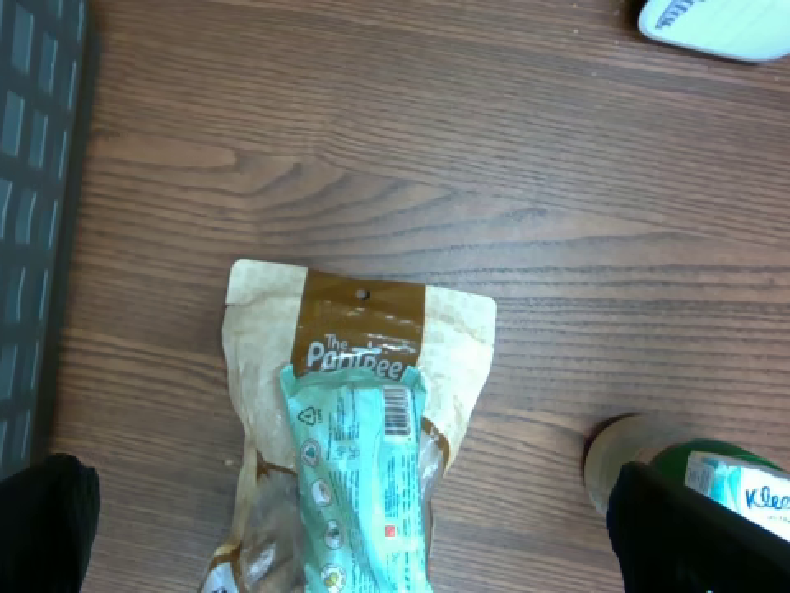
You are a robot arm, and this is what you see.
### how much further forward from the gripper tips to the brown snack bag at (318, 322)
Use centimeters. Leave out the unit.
18.6

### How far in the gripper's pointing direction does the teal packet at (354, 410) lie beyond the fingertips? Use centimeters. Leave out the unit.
14.3

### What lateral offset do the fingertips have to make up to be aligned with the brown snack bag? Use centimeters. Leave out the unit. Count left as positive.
1.5

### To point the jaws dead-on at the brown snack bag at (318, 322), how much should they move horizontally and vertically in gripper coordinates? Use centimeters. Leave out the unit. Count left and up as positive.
(1.5, -6.8)

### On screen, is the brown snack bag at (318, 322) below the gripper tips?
no

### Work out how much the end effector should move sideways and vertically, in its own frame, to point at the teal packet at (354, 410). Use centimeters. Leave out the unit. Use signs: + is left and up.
(-0.4, -9.5)

